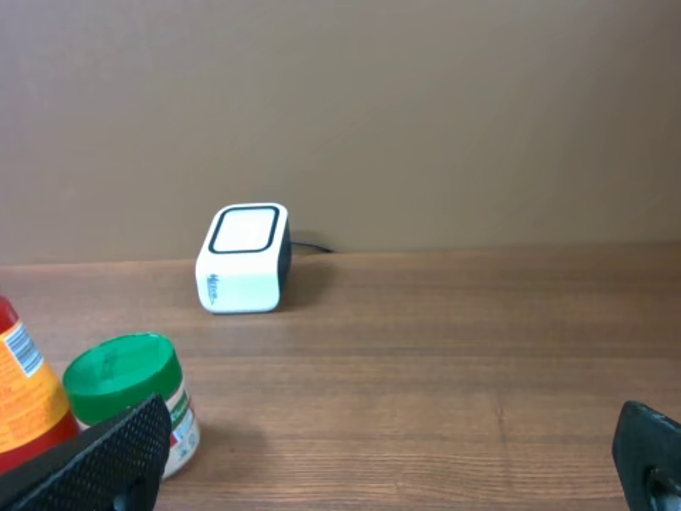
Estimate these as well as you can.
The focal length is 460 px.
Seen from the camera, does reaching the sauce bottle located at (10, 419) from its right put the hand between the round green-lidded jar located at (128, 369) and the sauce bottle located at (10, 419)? yes
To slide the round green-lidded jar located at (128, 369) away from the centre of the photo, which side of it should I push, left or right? right
